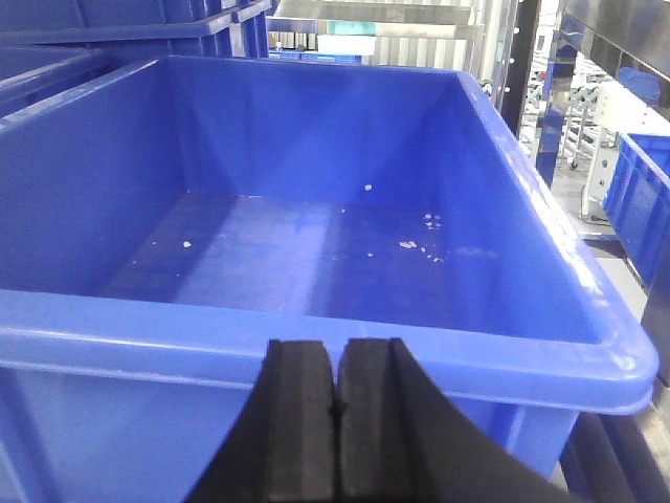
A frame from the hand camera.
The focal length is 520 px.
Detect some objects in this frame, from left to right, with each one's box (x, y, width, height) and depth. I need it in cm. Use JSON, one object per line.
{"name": "blue plastic bin", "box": [0, 58, 657, 444], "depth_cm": 57.9}
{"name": "blue plastic bin", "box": [0, 46, 108, 70], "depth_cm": 46.7}
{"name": "blue plastic bin", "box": [0, 0, 271, 66], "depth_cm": 58.5}
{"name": "blue plastic bin", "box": [603, 134, 67, 153], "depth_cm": 91.3}

